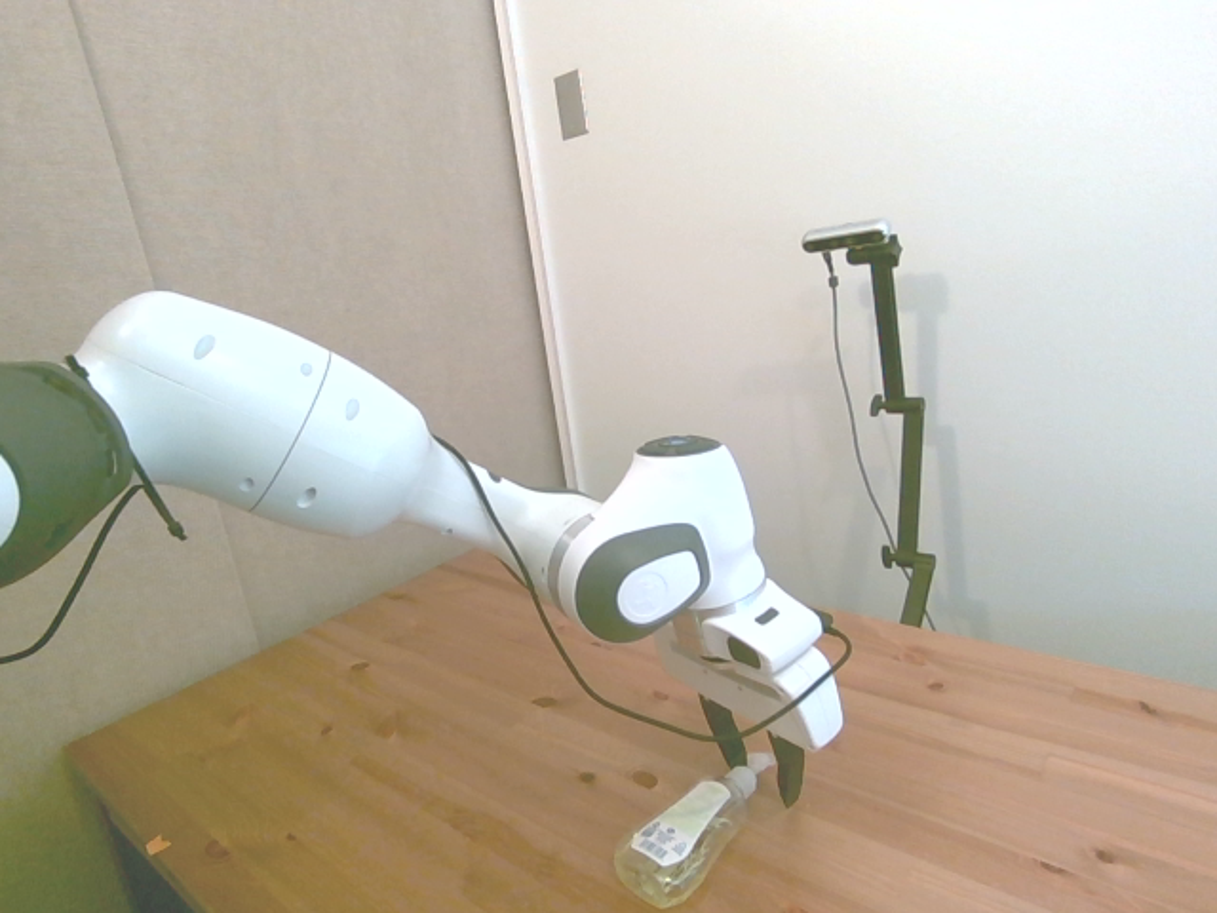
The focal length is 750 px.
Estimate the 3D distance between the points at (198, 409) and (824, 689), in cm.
47.0
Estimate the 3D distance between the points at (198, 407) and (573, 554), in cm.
26.4
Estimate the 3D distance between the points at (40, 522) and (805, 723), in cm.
50.0
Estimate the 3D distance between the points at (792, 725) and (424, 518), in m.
0.331
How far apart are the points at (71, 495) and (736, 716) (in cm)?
56.9
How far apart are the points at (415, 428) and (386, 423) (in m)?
0.024
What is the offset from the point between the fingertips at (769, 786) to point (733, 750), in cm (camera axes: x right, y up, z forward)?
-3.1, 2.8, 1.5
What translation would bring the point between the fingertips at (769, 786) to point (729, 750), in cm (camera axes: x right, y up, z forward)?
-3.5, 2.9, 1.2
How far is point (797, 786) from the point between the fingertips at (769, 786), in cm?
5.1
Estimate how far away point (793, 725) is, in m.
0.593
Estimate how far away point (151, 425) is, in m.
0.389
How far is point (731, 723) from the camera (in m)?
0.709
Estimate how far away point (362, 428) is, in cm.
43.3
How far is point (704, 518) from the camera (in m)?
0.572
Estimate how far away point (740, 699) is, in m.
0.643
